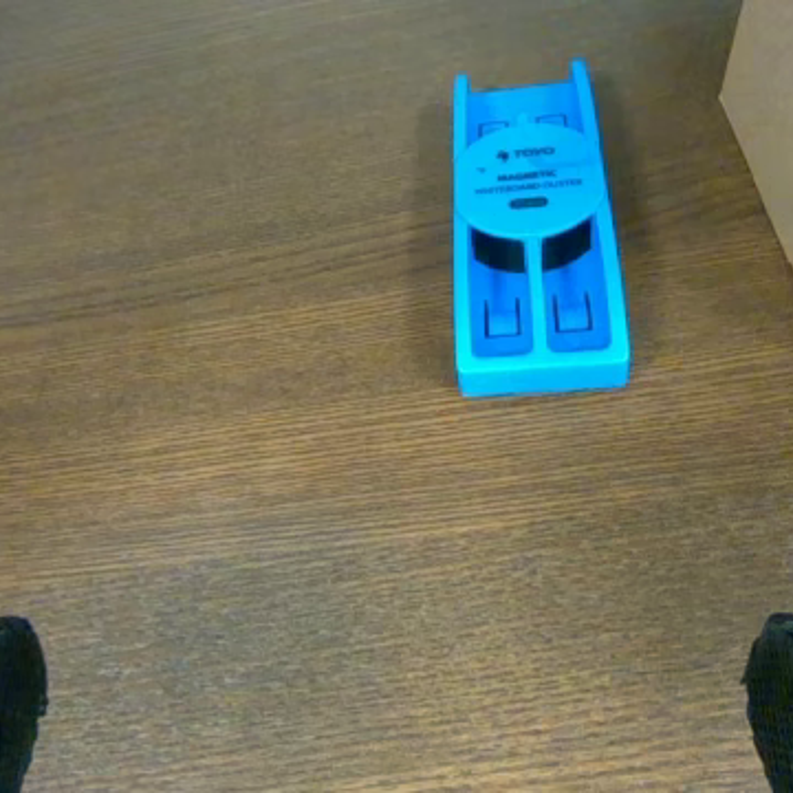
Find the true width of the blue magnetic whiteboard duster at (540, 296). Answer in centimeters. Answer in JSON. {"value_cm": 5.1}
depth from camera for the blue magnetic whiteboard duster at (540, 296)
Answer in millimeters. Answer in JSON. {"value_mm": 223}
